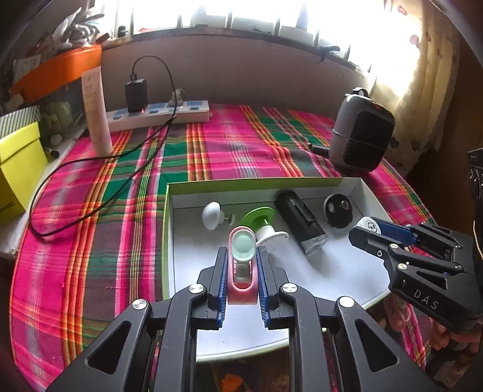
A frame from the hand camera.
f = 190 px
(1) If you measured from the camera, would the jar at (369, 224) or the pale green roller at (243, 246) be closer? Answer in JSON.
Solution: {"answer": "pale green roller"}
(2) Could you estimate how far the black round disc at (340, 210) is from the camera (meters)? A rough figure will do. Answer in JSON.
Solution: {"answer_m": 0.19}
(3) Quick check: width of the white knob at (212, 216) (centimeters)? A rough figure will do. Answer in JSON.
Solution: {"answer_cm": 2}
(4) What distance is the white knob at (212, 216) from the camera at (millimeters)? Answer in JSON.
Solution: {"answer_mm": 161}
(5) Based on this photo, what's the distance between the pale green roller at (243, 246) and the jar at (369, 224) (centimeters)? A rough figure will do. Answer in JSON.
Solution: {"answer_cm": 12}
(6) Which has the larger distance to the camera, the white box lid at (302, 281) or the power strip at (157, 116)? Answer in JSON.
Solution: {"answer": "power strip"}
